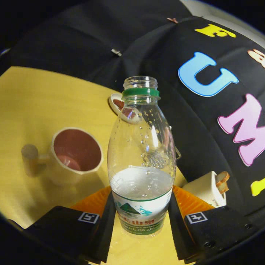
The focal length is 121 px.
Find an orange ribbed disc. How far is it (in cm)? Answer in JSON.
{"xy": [94, 200], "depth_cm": 9.7}
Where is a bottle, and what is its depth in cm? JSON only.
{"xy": [141, 161], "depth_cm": 8.9}
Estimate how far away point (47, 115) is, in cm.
27.7
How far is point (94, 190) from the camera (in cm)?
22.9
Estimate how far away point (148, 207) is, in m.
0.088
